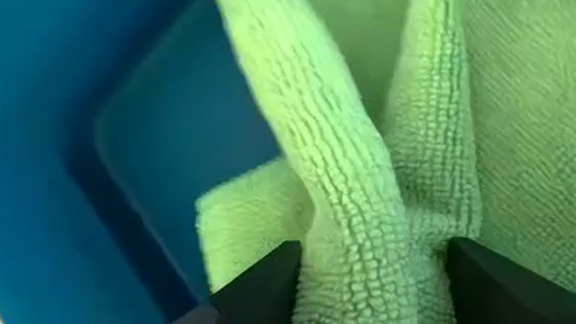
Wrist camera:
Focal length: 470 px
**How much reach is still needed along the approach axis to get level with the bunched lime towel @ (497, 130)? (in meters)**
0.020 meters.

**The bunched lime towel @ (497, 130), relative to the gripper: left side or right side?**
Right.

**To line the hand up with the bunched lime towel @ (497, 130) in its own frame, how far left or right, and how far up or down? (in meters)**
Right 0.033 meters; up 0.026 meters.

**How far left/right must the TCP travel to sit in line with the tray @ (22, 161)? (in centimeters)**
Left 12.7 centimeters.

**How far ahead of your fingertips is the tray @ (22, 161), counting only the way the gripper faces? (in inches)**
2.8 inches.

